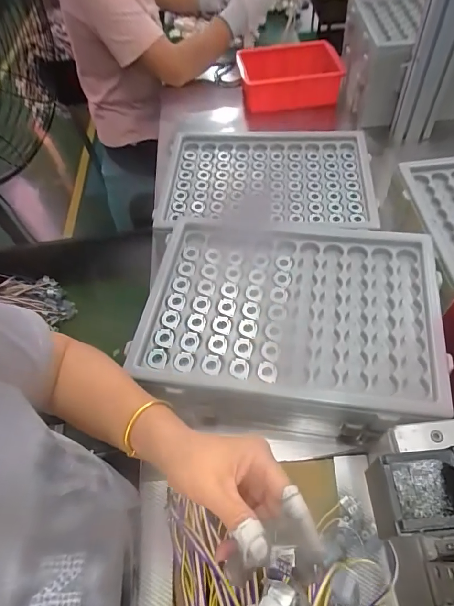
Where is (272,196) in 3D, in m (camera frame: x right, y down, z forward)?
(0.090, -0.196, 0.700)

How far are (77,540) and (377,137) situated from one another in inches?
39.85

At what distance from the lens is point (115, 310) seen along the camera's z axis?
104.5 centimetres

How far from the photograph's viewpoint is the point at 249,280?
0.525 metres

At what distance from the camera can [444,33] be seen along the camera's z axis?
71.9 cm

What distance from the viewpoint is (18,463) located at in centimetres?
22.2

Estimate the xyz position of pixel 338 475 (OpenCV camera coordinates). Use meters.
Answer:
(0.129, 0.201, 0.385)

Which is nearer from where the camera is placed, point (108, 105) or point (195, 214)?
point (195, 214)

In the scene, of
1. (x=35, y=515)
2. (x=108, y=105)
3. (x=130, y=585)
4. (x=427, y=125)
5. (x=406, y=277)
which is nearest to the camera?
(x=35, y=515)

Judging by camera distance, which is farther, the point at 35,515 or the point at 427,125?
the point at 427,125

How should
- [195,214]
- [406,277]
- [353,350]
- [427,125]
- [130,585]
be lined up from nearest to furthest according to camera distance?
[130,585] < [353,350] < [406,277] < [195,214] < [427,125]

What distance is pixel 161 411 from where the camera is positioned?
303 mm

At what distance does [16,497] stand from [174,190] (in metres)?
0.599

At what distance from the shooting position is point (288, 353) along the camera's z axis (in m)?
0.451

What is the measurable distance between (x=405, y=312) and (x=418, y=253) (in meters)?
0.104

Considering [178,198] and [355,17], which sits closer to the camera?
[178,198]

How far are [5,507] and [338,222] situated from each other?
603mm

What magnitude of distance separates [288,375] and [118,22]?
100.5 cm

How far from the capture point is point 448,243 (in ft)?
1.847

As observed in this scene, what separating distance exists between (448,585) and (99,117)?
142.6cm

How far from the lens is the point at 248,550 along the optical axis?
20.1 centimetres

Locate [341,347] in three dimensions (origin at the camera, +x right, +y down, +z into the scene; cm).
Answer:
(15.0, 6.0, 44.8)

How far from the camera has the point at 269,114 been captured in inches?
40.45
